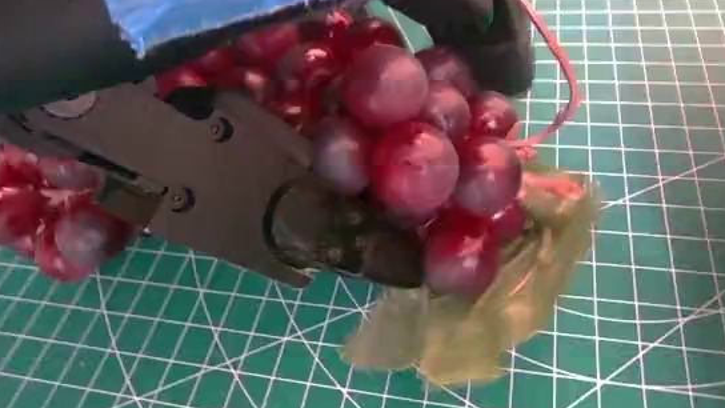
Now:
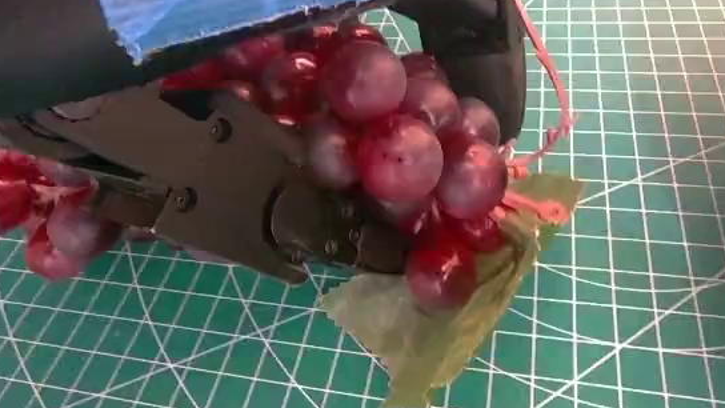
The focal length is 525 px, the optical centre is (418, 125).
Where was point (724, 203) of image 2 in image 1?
[714, 225]
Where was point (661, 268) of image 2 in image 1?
[647, 297]
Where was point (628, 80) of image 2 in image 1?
[618, 90]
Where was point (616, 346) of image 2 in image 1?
[597, 382]
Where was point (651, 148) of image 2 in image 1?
[640, 165]
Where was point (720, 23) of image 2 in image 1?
[715, 28]
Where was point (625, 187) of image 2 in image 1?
[613, 207]
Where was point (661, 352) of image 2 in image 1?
[645, 390]
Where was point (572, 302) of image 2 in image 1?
[553, 333]
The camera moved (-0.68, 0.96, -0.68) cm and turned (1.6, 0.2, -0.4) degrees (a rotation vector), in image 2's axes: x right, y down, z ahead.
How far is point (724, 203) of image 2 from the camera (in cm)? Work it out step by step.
In image 1: (714, 225)
Lens distortion: small
With the camera's turn undone = (714, 225) rotated by (-1.6, -0.2, 0.4) degrees = (713, 242)
Disparity in y = 242 − 203 = 39 px
Pixels from centre = 242 − 125 = 117 px
Depth = (focal length × move down − pixels from centre × move ahead) ÷ disparity = (525 × 0.96 − 117 × (-0.68)) ÷ 39 = (504 − (-79.56)) ÷ 39 = 583.56 ÷ 39 = 15.0 cm
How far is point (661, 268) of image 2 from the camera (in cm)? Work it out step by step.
In image 1: (647, 297)
Lens distortion: small
With the camera's turn undone = (647, 297) rotated by (-1.6, -0.2, 0.4) degrees = (646, 315)
Disparity in y = 315 − 268 = 47 px
Pixels from centre = 315 − 125 = 190 px
Depth = (focal length × move down − pixels from centre × move ahead) ÷ disparity = (525 × 0.96 − 190 × (-0.68)) ÷ 47 = (504 − (-129.2)) ÷ 47 = 633.2 ÷ 47 = 13.5 cm
